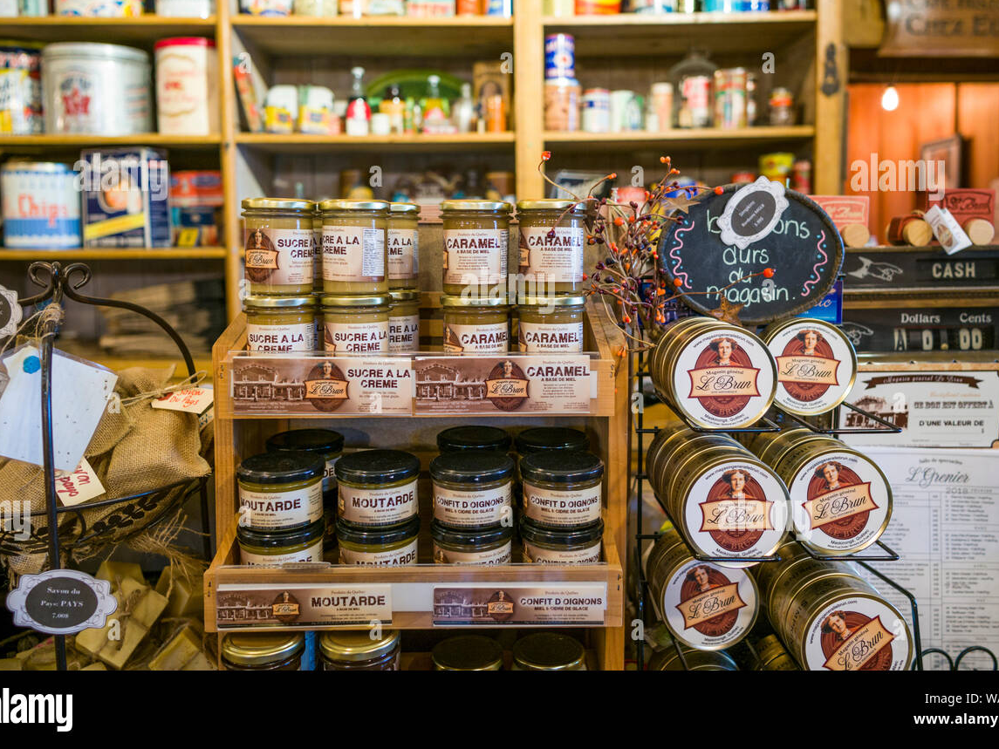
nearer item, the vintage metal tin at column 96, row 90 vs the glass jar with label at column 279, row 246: The glass jar with label
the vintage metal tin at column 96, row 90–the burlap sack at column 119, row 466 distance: 890mm
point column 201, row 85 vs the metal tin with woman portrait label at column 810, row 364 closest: The metal tin with woman portrait label at column 810, row 364
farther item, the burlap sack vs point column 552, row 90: Point column 552, row 90
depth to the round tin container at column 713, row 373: 830mm
